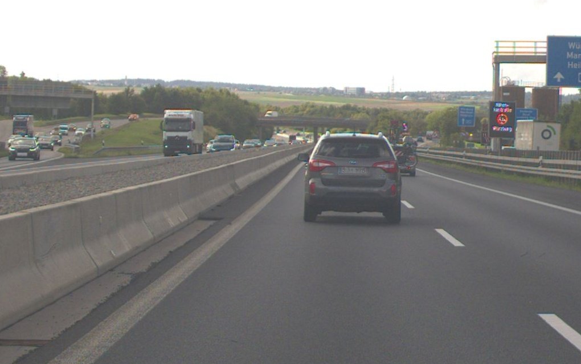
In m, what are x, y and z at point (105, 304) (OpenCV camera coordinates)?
(-1.76, 1.16, 18.74)

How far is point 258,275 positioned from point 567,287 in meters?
3.69

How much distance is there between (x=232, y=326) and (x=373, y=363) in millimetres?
3064

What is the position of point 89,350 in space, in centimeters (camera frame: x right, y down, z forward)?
(-147, 122, 1440)

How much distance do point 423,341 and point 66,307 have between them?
449 cm

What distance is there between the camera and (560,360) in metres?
13.8

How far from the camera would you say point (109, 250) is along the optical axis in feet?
73.4

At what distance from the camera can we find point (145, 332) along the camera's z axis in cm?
1563

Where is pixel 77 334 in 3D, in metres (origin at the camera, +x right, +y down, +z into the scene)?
(-1.71, 1.22, 15.88)

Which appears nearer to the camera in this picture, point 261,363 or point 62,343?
point 261,363

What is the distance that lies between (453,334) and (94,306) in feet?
14.2

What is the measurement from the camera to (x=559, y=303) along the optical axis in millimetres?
18962

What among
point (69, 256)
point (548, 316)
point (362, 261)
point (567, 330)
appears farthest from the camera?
point (362, 261)

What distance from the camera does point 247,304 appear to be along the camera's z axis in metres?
18.6

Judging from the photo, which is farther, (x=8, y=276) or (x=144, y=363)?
(x=8, y=276)

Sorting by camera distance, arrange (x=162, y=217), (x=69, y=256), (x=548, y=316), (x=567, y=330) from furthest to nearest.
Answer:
(x=162, y=217)
(x=69, y=256)
(x=548, y=316)
(x=567, y=330)

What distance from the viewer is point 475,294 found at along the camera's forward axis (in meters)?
19.8

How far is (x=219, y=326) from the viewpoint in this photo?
16.4 metres

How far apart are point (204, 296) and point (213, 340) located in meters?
4.32

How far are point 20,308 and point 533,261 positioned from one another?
11.0 m

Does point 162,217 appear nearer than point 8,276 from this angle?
No

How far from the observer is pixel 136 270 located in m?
23.7

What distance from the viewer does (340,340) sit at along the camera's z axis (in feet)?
49.8
